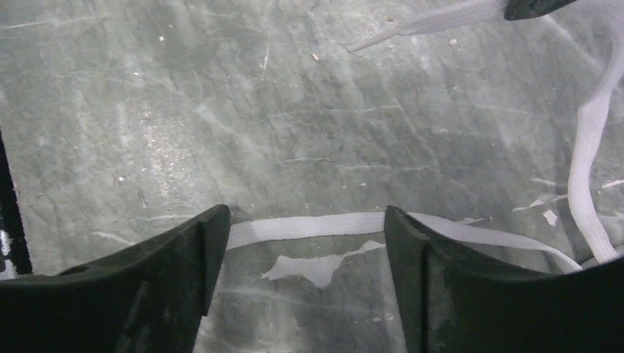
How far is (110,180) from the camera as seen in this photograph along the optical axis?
0.151 meters

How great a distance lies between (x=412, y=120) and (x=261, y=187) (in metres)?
0.083

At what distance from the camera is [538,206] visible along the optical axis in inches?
6.56

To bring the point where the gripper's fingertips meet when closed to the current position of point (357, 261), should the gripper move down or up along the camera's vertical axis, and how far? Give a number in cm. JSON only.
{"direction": "down", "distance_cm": 2.4}

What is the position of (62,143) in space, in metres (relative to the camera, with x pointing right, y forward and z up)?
(-0.121, 0.150, 0.015)

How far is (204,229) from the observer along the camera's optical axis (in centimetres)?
12.0

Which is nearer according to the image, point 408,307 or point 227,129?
point 408,307

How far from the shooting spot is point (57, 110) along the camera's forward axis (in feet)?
0.493

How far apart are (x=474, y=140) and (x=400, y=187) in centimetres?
4.6

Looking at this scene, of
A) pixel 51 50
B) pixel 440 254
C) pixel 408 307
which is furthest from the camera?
pixel 51 50

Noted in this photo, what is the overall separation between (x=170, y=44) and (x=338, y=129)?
0.303ft

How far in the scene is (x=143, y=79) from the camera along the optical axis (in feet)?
0.504

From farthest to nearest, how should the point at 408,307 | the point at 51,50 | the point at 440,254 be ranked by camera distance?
the point at 51,50 → the point at 408,307 → the point at 440,254

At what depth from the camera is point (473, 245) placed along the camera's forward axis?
163 mm

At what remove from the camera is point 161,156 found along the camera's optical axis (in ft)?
0.502

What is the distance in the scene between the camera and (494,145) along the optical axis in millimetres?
166

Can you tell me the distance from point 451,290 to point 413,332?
0.132 feet

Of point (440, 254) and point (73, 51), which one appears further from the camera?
point (73, 51)

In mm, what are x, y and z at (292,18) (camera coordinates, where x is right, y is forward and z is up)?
(-13, 160, 79)

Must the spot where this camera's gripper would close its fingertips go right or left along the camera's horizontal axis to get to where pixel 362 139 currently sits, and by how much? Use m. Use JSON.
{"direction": "right", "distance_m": 0.028}

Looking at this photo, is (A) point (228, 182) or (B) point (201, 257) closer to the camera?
(B) point (201, 257)

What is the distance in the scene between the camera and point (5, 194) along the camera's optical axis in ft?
0.484

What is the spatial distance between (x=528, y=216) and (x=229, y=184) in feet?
0.508

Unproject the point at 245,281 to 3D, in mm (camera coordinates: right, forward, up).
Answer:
(-35, 154, -51)

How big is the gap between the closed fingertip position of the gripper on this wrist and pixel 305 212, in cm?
0.8

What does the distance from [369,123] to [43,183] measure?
0.521ft

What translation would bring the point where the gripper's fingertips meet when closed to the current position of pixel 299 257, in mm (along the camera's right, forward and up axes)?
(-3, 7, -22)
